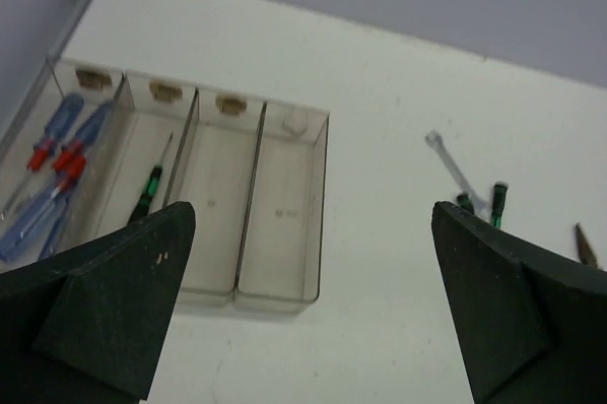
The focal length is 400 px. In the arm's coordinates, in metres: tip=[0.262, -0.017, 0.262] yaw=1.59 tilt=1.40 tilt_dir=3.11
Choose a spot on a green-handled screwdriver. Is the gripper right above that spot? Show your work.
Green-handled screwdriver: pixel (150, 189)
Spot straight below the gripper: (246, 318)
Gap right in the picture ~ -0.115 m
Gap up in the picture ~ 0.128 m
Picture right, in the arm's axes = (cos(yaw), sin(yaw)) = (cos(1.59), sin(1.59)) = (-0.019, 1.000)
Picture up, in the arm's axes = (-sin(yaw), cos(yaw)) = (-1.000, -0.019)
Move = gap right * picture right + gap up * picture up = -0.115 * (-0.019, 1.000) + 0.128 * (-1.000, -0.019) = (-0.126, -0.117) m
Goal = tip + move = (0.262, -0.017) + (-0.126, -0.117) = (0.136, -0.134) m
Distance to move = sqrt((-0.126)**2 + (-0.117)**2) = 0.172 m
Lined up (within 0.02 m)? 0.172 >= 0.02, so no
